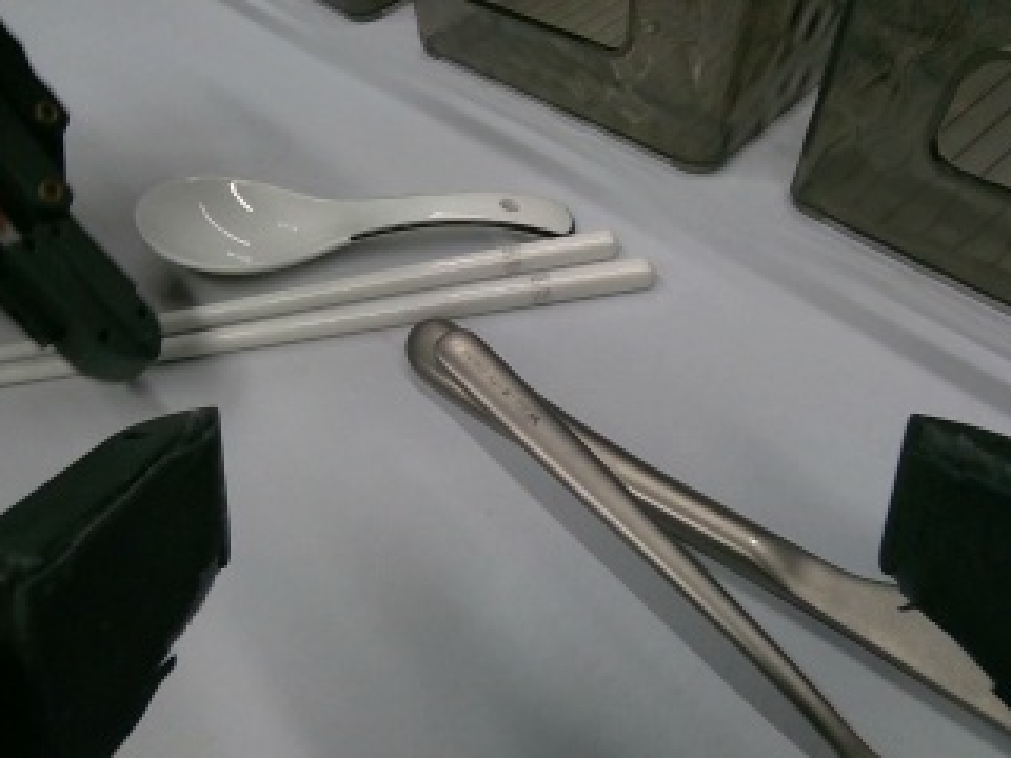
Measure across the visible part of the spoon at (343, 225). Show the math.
Real size: about 13.6 cm
Edges: (140, 225), (573, 225)
Size in the image = 573 - 140 = 433 px
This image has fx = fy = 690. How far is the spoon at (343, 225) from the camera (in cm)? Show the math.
Distance = focal length * real size / size in the image = 690 * 13.6 / 433 = 21.7 cm
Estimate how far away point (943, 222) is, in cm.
18.0
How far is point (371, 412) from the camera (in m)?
0.183
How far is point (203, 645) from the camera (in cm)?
15.0
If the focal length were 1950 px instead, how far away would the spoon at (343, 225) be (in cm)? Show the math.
Distance = focal length * real size / size in the image = 1950 * 13.6 / 433 = 61.2 cm
